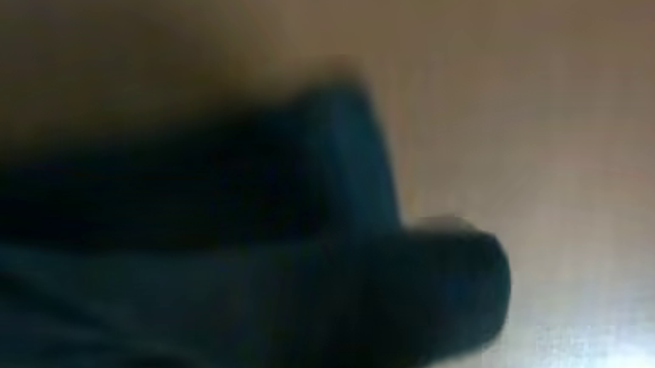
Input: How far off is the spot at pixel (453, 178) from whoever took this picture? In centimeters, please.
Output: Roughly 25.4 cm from the viewpoint.
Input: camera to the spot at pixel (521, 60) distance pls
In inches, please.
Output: 9.9 in, roughly.
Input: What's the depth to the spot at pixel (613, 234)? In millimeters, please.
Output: 250 mm.
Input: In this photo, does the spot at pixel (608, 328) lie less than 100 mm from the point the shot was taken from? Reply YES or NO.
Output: NO
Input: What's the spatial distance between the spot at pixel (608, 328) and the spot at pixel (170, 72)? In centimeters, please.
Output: The distance is about 23.2 cm.
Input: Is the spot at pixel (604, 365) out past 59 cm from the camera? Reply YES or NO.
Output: NO
